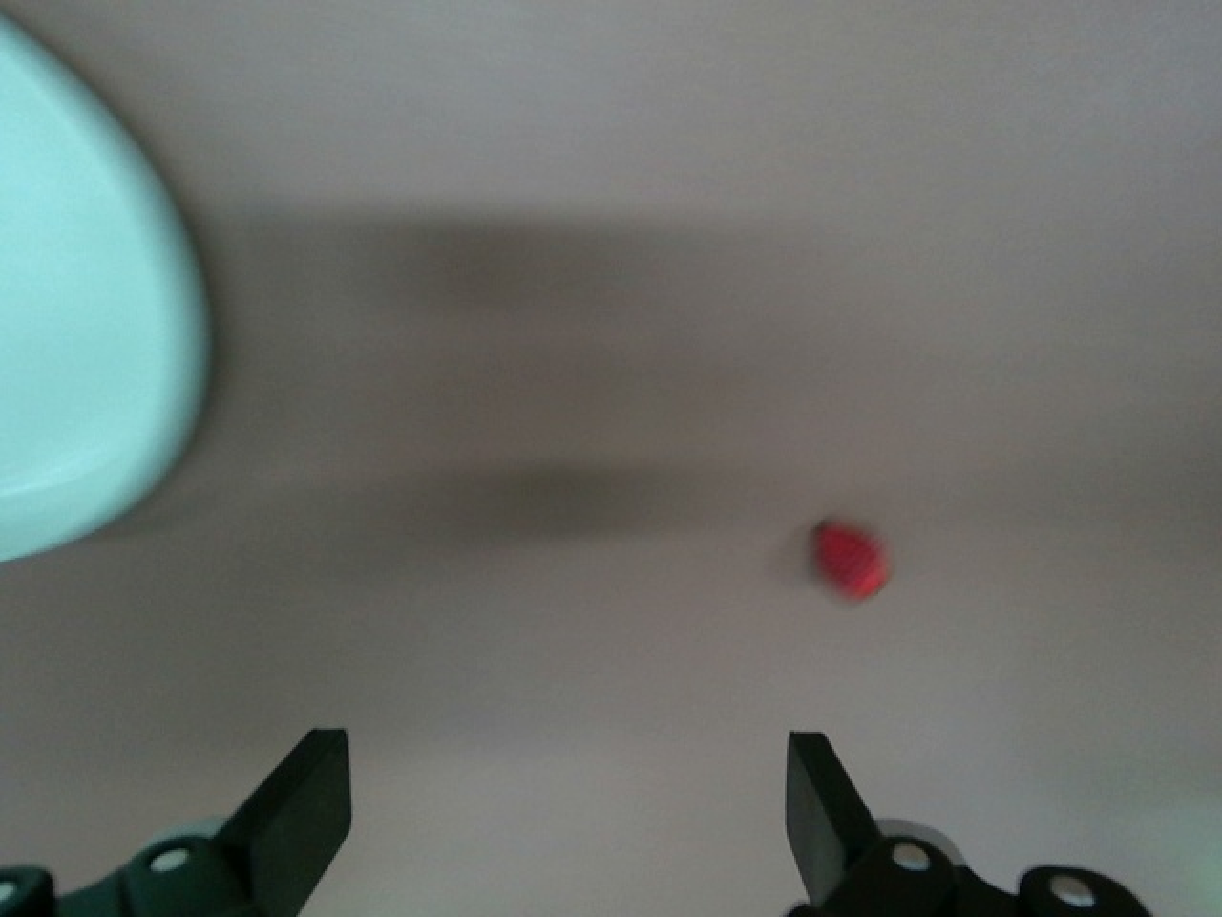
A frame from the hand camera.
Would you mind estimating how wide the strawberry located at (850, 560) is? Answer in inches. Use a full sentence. The real width of the strawberry located at (850, 560) is roughly 1.6 inches.
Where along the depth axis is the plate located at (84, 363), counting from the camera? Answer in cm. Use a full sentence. Seen from the camera, the plate located at (84, 363) lies at a depth of 25.7 centimeters.
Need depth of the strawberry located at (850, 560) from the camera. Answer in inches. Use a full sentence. From where the picture was taken, the strawberry located at (850, 560) is about 13.3 inches away.
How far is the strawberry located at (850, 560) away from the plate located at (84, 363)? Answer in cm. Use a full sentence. Between the strawberry located at (850, 560) and the plate located at (84, 363), the distance is 31.4 centimeters.
